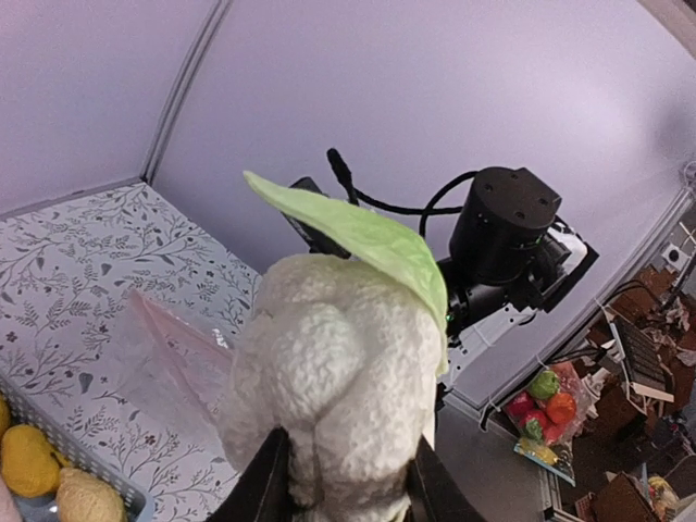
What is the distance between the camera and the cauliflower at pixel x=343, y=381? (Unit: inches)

3.3

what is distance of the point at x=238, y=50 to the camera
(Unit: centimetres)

71.0

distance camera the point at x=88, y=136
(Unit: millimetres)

594

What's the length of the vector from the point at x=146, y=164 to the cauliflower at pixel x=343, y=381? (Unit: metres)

0.935

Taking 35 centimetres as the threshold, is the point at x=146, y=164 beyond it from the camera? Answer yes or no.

yes

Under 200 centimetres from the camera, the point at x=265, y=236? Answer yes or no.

yes

